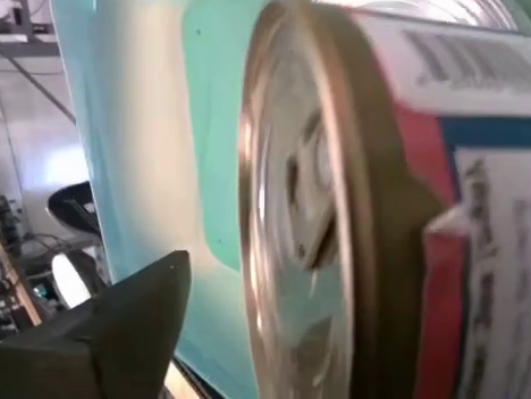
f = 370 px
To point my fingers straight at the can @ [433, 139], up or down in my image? Up
